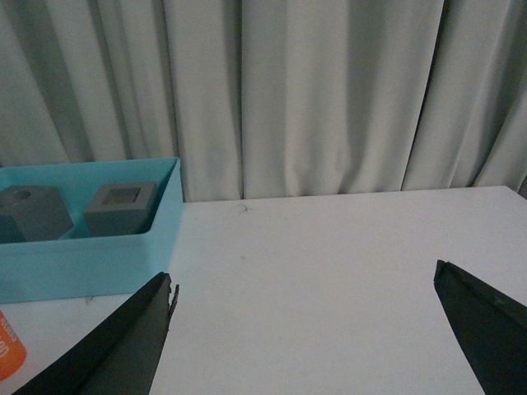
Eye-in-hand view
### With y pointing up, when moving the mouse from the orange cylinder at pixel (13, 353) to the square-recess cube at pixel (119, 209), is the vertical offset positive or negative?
positive

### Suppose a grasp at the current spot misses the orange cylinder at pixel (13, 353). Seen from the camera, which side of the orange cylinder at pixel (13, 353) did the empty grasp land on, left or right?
right

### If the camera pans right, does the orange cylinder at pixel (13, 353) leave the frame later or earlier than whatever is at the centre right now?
earlier

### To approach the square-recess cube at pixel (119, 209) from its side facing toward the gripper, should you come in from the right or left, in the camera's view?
right

